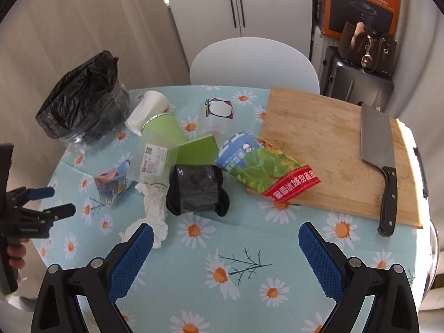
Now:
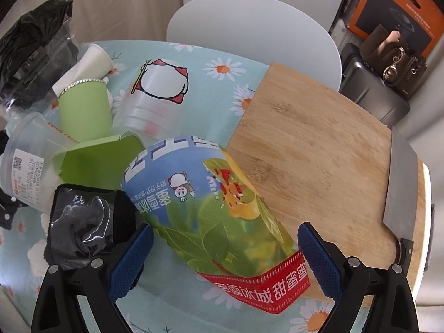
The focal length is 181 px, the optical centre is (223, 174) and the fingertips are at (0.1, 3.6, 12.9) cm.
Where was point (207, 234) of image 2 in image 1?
[264, 162]
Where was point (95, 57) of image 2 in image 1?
[158, 99]
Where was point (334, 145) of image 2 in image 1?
[318, 125]
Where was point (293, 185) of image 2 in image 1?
[298, 148]
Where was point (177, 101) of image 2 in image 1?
[231, 118]
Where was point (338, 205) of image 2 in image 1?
[327, 154]
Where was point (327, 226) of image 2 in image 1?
[323, 165]
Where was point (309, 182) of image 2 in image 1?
[306, 145]
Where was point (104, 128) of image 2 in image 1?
[184, 139]
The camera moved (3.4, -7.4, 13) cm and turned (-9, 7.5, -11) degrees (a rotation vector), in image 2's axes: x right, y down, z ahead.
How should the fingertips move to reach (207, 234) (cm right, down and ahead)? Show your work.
In image 1: (264, 162)
Lens distortion: small
Corrected for the turn = (264, 162) rotated by (9, -7.5, 11) degrees = (245, 139)
Disparity in y = 139 - 234 = -95 px
Pixels from centre = 139 - 174 = -35 px
Depth = (focal length * move down - pixels from centre * move ahead) / disparity = (181 * (-7.4) - (-35) * 13) / (-95) = (-1339.4 - (-455)) / (-95) = -884.4 / (-95) = 9.3 cm
Right of the camera = (x - centre x) * depth / focal length = (207 - 223) * 9.3 / 181 = -0.8 cm
Down from the camera = (y - centre y) * depth / focal length = (234 - 174) * 9.3 / 181 = 3.1 cm
Offset = (right, down, depth) - fingertips = (-0.8, 3.1, 9.3) - (0.1, 3.6, 12.9) = (-0.9, -0.5, -3.6) cm
Would closing now pinch that exact spot? maybe
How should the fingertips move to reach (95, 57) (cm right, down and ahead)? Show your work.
In image 1: (158, 99)
Lens distortion: too large to triangulate
Depth by eye ~ 15.8 cm
Right of the camera ~ -17.4 cm
Down from the camera ~ -15.8 cm
Offset = (right, down, depth) - fingertips = (-17.4, -15.8, 15.8) - (0.1, 3.6, 12.9) = (-17.5, -19.4, 2.9) cm
Would closing now pinch that exact spot? no
